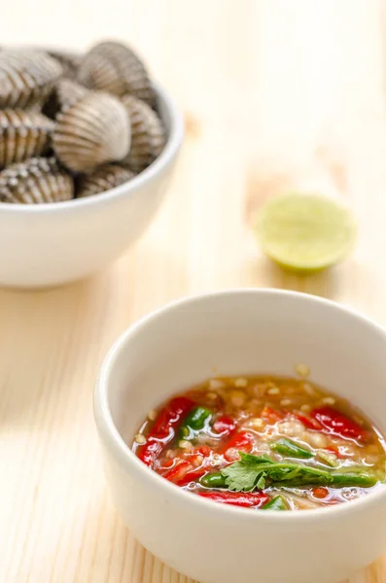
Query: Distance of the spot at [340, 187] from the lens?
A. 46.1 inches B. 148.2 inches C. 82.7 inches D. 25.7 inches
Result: D. 25.7 inches
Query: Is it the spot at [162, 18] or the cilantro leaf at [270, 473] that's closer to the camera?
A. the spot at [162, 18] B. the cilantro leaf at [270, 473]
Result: B. the cilantro leaf at [270, 473]
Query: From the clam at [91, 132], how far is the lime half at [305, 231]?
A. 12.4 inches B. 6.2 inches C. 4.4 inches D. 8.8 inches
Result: C. 4.4 inches
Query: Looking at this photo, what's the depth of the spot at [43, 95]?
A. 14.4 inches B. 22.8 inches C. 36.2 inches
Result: B. 22.8 inches
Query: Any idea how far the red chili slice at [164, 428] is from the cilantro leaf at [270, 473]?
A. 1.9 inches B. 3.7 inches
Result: A. 1.9 inches
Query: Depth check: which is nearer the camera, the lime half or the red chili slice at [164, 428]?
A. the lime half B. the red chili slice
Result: B. the red chili slice
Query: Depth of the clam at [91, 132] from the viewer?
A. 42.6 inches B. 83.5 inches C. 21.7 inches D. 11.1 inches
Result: C. 21.7 inches
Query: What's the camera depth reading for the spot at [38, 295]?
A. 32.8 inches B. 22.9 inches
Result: B. 22.9 inches
